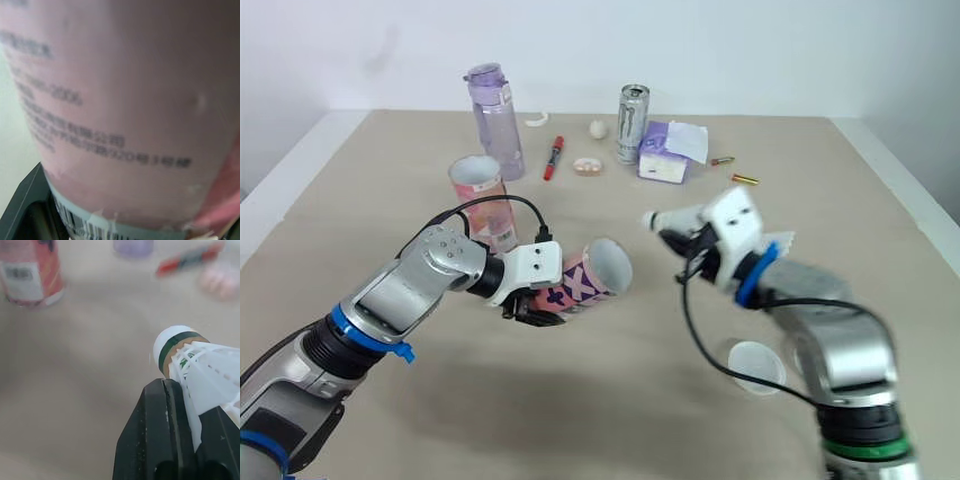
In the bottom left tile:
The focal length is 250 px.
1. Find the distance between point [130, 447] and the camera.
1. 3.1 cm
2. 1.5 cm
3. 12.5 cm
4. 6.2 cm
4
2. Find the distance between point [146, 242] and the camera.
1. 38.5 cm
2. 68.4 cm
1
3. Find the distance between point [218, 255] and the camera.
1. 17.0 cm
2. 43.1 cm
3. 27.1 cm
2
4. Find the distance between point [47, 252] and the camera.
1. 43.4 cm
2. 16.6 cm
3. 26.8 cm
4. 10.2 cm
3
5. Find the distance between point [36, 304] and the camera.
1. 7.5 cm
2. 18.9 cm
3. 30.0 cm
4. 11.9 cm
3
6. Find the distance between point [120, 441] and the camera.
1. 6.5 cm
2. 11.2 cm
1
